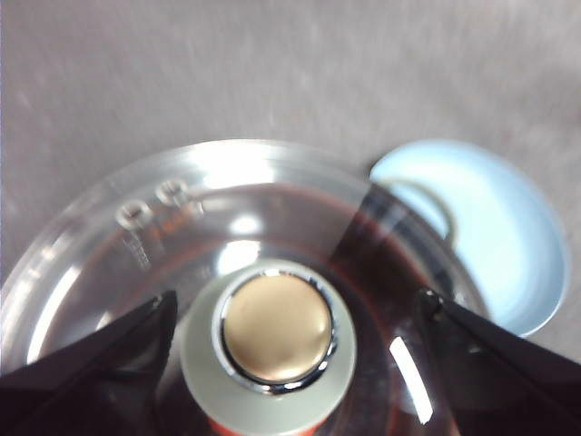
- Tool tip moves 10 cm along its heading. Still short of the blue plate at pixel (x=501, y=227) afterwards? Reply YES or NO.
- YES.
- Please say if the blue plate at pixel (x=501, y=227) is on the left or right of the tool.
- Right.
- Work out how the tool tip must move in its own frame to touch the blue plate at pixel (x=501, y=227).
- 20.8 cm right / 8.4 cm down / 27.7 cm forward.
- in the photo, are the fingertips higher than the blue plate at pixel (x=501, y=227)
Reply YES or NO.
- NO.
